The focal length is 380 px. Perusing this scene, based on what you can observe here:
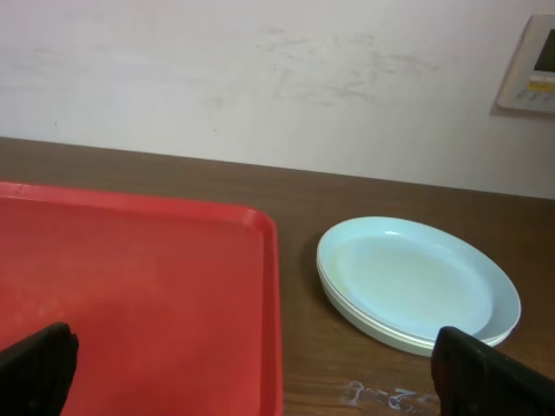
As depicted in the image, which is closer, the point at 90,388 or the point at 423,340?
the point at 90,388

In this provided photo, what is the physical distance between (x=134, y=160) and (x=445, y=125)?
0.497 meters

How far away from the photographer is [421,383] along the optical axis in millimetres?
300

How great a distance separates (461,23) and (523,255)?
0.325m

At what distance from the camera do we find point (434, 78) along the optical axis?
1.875 feet

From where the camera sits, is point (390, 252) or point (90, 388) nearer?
point (90, 388)

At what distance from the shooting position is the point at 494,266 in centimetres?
39.5

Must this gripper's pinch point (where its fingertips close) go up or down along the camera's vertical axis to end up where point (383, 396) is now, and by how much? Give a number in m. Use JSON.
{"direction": "down", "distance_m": 0.106}

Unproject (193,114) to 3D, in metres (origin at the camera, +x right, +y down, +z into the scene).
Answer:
(-0.134, -0.148, 0.588)

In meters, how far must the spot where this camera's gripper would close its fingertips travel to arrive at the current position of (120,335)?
0.239

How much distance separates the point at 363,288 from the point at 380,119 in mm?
322

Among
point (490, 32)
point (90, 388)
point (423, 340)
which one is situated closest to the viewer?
point (90, 388)

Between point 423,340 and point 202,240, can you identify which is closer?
point 423,340

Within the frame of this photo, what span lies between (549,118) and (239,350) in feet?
1.980

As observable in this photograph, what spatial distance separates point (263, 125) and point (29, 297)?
1.332 feet

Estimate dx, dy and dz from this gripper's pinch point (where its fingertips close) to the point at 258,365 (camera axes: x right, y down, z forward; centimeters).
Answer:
(-0.8, 8.7, 19.2)

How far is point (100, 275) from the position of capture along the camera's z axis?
0.345m

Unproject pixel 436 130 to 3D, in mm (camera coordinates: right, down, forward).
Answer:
(251, -124, 612)

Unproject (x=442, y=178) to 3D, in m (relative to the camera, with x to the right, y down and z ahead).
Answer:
(0.279, -0.050, 0.656)

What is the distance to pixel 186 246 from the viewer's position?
15.95 inches

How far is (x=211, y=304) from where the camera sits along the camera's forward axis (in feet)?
1.099

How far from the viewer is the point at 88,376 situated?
0.841 feet

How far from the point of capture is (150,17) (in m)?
0.518

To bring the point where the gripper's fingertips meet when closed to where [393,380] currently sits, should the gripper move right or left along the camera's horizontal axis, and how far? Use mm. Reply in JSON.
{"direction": "right", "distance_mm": 97}

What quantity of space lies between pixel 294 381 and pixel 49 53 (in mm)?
567

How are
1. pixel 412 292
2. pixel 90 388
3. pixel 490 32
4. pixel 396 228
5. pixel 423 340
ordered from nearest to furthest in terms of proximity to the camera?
pixel 90 388 < pixel 423 340 < pixel 412 292 < pixel 396 228 < pixel 490 32

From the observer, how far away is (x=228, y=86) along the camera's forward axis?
56.8 cm
